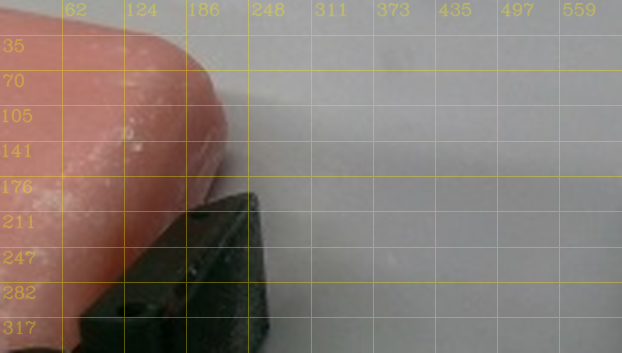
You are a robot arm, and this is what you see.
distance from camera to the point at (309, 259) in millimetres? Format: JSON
{"result_mm": 111}

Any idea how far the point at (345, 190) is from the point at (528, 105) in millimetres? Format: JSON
{"result_mm": 40}

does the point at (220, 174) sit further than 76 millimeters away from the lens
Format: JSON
{"result": true}

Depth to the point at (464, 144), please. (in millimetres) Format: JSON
{"result_mm": 119}

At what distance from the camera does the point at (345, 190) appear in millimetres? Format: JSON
{"result_mm": 117}

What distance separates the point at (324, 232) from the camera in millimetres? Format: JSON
{"result_mm": 113}

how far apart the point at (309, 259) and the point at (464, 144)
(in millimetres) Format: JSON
{"result_mm": 36}

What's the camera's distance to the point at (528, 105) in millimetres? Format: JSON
{"result_mm": 121}

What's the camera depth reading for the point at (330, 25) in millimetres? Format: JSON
{"result_mm": 138}

